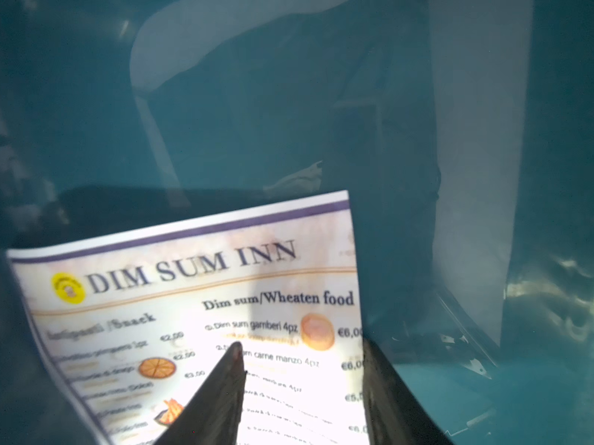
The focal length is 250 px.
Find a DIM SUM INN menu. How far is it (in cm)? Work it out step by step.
Pixel: (141, 302)
Edges: (48, 371), (360, 316)
Apparent span = √((360 - 48)² + (371 - 316)²) = 317 px
Actual span ≈ 13.1 cm
Distance from the camera = focal length × actual span / apparent span = 250 × 13.1 / 317 = 10.3 cm
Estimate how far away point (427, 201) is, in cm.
7.7
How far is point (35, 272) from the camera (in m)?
0.092
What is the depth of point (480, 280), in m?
0.083
